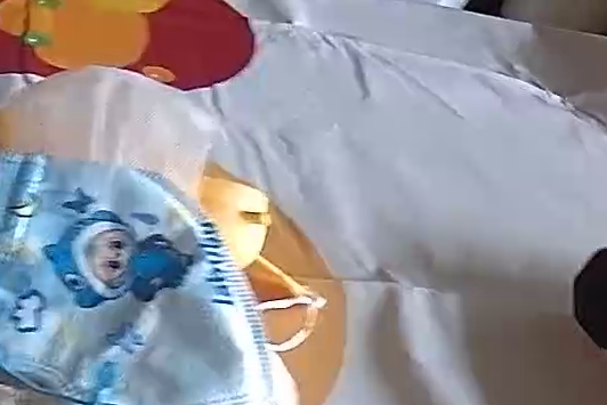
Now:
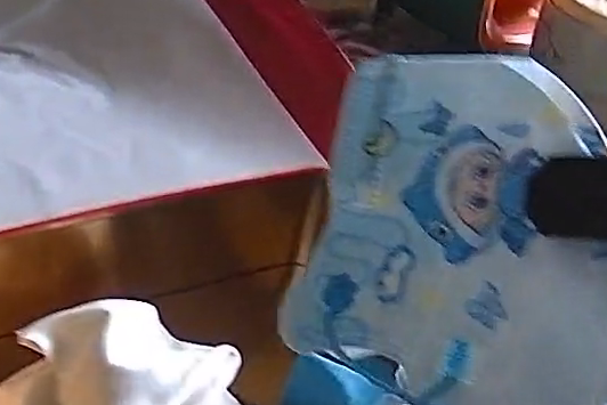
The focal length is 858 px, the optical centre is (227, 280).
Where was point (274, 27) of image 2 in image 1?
out of view
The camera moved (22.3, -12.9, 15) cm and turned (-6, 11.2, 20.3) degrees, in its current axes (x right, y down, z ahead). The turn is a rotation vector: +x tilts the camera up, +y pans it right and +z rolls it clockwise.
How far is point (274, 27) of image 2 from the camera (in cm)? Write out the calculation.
In image 1: out of view, so can't triangulate
Estimated depth ~ 47.5 cm
